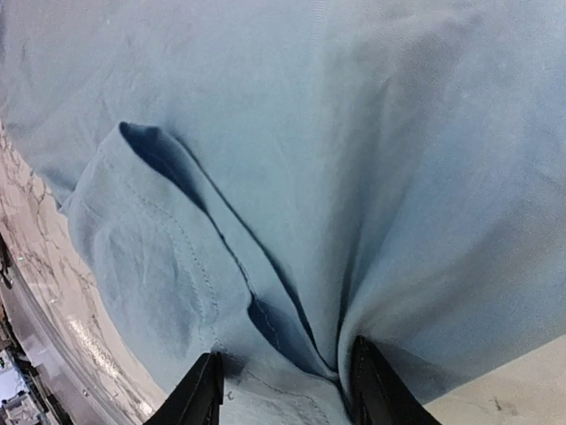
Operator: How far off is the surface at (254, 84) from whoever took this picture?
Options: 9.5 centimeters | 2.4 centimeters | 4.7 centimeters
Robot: 9.5 centimeters
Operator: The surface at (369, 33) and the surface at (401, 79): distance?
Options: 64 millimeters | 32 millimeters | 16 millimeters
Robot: 16 millimeters
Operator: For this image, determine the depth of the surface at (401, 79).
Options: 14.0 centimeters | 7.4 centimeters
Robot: 7.4 centimeters
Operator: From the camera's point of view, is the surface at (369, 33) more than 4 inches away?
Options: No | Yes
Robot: No
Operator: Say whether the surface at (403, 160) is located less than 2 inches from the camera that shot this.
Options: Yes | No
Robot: No
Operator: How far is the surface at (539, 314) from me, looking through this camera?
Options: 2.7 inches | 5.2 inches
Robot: 2.7 inches
